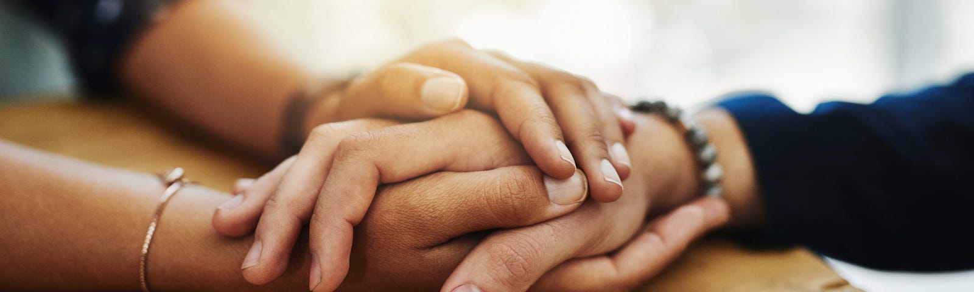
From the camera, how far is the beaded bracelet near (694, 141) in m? About 0.377 meters.
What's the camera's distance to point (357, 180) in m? About 0.272 meters.
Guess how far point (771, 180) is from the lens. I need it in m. About 0.374 meters.
